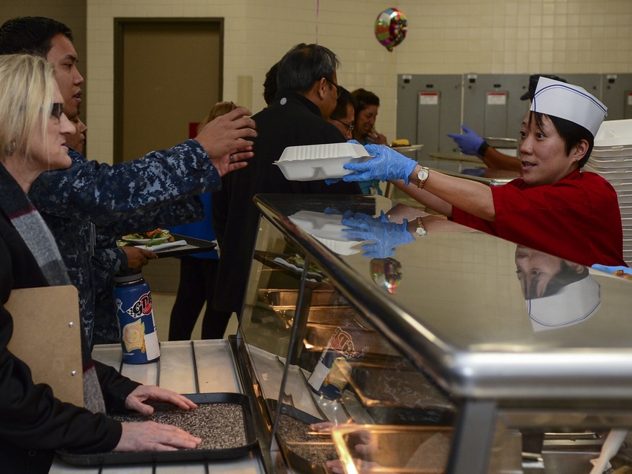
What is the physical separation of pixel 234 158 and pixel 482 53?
583cm

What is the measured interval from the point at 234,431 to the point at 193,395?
0.21 meters

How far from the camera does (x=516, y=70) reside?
708cm

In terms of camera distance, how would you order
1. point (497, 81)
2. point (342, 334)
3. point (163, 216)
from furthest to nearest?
point (497, 81), point (163, 216), point (342, 334)

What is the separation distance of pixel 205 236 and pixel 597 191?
7.82ft

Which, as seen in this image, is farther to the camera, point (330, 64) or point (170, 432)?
point (330, 64)

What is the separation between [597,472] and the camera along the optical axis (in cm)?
122

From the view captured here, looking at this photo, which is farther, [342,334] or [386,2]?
[386,2]

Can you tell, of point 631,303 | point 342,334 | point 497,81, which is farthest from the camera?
point 497,81

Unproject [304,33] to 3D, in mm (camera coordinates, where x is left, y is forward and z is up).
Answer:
(113, 6933, 1987)

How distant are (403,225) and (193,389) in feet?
2.14

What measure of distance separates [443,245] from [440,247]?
0.06ft

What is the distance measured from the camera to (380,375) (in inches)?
49.2

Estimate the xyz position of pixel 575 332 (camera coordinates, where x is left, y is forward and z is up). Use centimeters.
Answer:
(-24, 67, -9)

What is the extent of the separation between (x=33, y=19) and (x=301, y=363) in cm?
134

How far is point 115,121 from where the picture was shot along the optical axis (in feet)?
22.8

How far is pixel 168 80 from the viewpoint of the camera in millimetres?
7126

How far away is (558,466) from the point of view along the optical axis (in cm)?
117

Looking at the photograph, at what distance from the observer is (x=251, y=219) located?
293 cm

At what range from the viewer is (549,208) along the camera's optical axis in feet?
6.58

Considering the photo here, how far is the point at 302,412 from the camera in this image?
1341mm

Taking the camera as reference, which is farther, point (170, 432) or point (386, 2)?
point (386, 2)

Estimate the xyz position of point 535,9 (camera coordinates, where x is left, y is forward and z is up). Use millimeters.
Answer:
(-2142, 6998, 2220)
